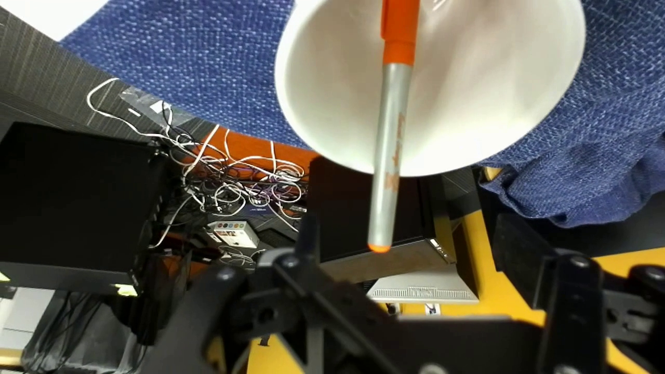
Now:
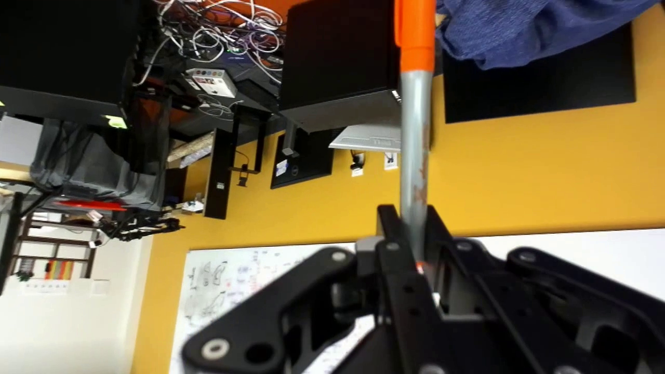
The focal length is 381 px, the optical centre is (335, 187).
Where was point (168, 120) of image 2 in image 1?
[186, 276]
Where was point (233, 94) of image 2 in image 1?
[254, 245]
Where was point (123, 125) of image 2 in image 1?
[134, 293]
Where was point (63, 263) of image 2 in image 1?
out of view
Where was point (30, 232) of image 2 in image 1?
out of view
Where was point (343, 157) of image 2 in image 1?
hidden
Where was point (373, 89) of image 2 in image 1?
[408, 239]
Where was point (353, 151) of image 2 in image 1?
[388, 304]
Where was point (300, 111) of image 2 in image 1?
[326, 266]
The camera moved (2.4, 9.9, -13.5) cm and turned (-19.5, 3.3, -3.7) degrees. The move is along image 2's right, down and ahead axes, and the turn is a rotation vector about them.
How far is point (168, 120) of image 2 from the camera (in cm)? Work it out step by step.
In image 1: (186, 276)
Lens distortion: small
Without the rotation = (186, 276) rotated by (19.5, -3.3, 3.7) degrees = (161, 135)
Shift in y = 135 - 120 = 15 px
Pixels from centre = 135 - 187 = -52 px
Depth = (focal length * move down - pixels from centre * move ahead) / shift = (381 * 9.9 - (-52) * (-13.5)) / 15 = (3771.9 - 702) / 15 = 3069.9 / 15 = 204.7 cm
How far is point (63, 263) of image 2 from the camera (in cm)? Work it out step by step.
In image 1: out of view, so can't triangulate
Depth by eye ≈ 202.2 cm
